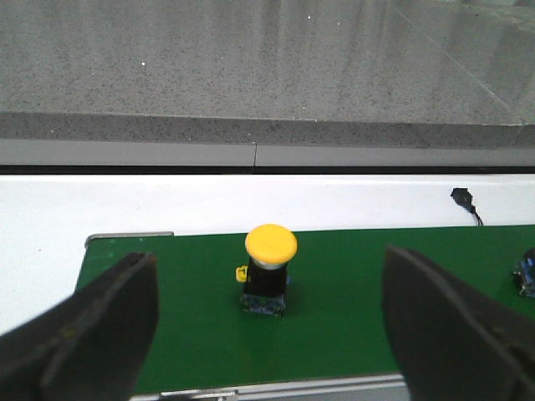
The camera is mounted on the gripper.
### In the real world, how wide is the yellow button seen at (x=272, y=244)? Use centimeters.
3.9

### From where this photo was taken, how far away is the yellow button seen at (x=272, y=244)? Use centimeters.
31.0

